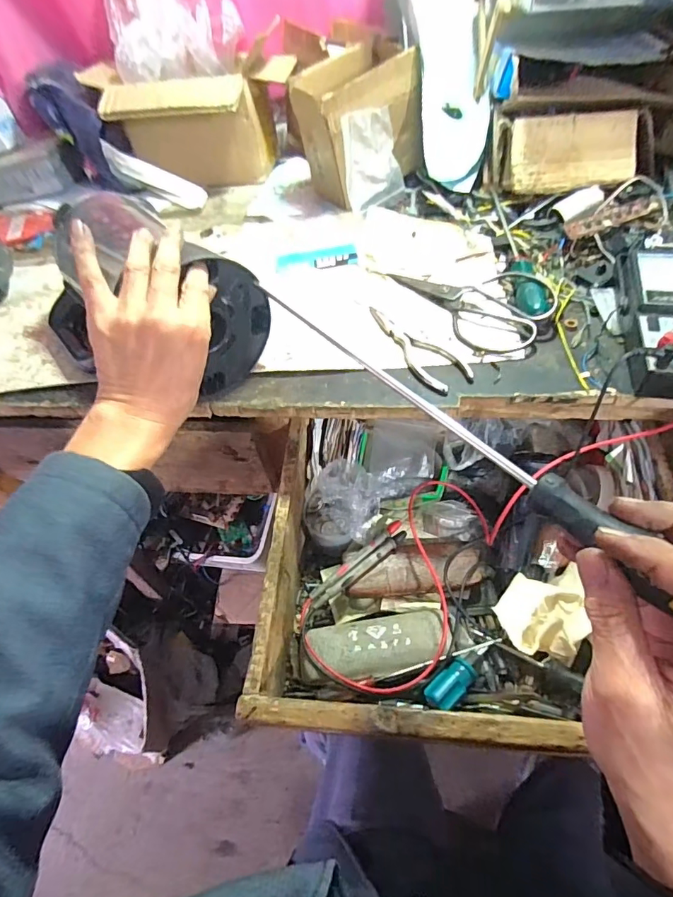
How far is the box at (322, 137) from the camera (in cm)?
64.7
